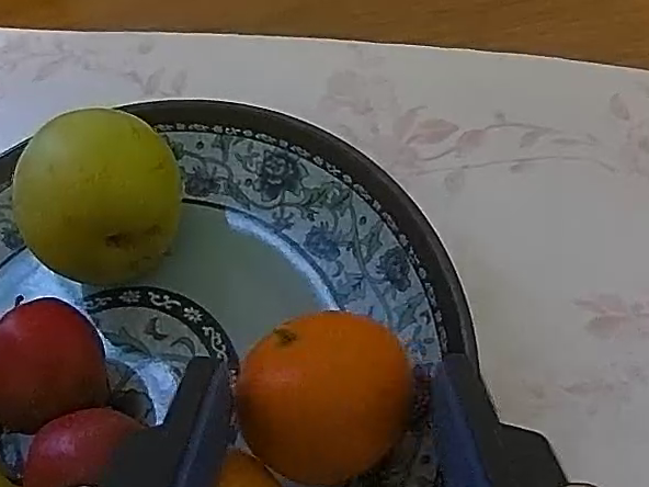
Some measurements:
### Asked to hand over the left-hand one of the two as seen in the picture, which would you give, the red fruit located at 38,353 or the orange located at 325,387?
The red fruit.

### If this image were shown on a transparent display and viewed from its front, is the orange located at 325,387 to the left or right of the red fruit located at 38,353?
Right.

